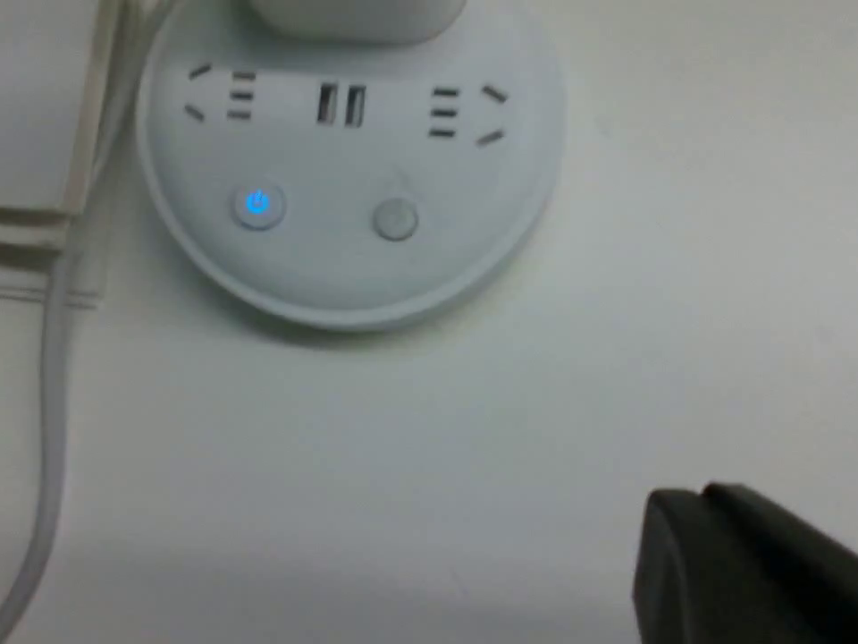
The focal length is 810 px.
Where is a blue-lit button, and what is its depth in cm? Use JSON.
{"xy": [257, 205], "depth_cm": 24.4}
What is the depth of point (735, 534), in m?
0.094
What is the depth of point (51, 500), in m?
0.276
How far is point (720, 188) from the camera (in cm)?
26.3
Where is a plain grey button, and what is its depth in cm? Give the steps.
Position in the image: (395, 218)
Edges: (373, 219), (417, 219)
Span in pixels = 417 − 373 = 44 px
Real span ≈ 1.3 cm
Depth = focal length × real span / span in pixels = 810 × 1.3 / 44 = 23.9 cm
